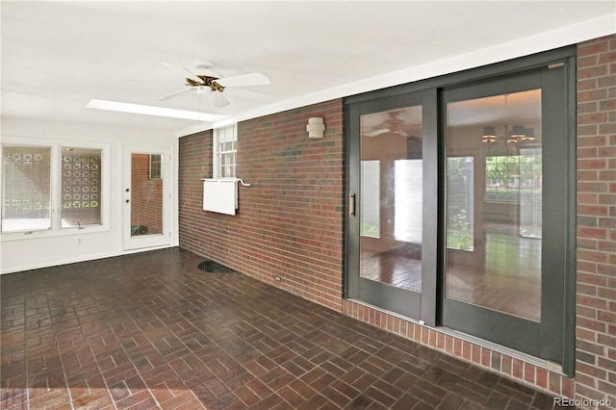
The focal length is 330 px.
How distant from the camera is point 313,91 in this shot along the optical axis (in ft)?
12.4

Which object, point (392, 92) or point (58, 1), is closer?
point (58, 1)

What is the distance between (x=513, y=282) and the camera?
2.55 m

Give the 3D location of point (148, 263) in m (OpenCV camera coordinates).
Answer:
(-2.70, 0.99, 5.66)

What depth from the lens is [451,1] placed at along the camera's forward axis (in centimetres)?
190

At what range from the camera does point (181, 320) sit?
341 cm

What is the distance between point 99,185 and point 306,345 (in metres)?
5.11

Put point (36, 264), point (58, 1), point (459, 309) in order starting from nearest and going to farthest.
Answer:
point (58, 1) → point (459, 309) → point (36, 264)

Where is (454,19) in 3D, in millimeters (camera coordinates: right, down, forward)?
(924, -1166, 2104)

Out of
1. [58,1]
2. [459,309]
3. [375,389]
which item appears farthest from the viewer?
[459,309]

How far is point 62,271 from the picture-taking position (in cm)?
518

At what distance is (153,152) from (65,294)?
327cm

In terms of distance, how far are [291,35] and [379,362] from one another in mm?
2546

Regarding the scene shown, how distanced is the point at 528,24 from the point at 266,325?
3.20m

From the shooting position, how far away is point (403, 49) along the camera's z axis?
2582 millimetres

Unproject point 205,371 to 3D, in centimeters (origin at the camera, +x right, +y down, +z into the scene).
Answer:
(-77, 126, 252)

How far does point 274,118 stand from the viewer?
14.6 feet

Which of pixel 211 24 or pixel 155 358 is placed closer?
pixel 211 24

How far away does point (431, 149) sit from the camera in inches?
115

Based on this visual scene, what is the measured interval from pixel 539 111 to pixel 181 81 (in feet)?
10.5

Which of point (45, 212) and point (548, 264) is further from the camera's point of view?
point (45, 212)

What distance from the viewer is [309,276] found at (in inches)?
157

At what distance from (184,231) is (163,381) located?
466 cm
